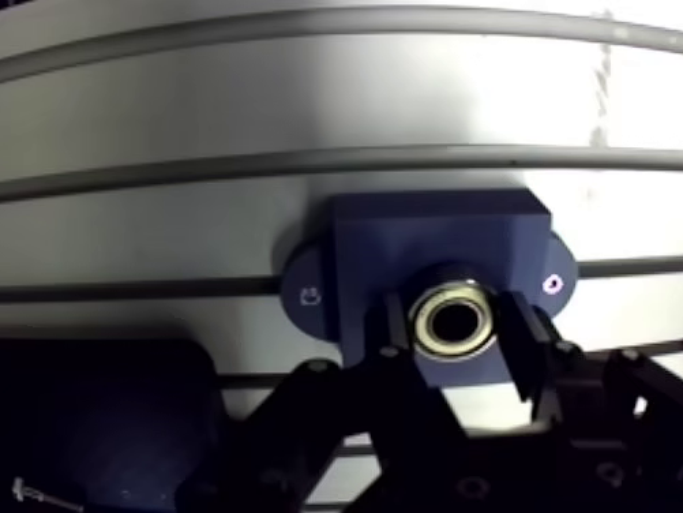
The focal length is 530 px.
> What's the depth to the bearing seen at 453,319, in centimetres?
Depth: 17.9 cm.
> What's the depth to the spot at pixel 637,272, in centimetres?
Depth: 21.0 cm.
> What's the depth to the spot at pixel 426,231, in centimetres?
Depth: 17.1 cm.
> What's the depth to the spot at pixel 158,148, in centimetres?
Depth: 18.1 cm.
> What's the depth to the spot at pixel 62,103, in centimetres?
Depth: 17.1 cm.
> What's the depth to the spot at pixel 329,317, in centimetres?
Depth: 20.2 cm.
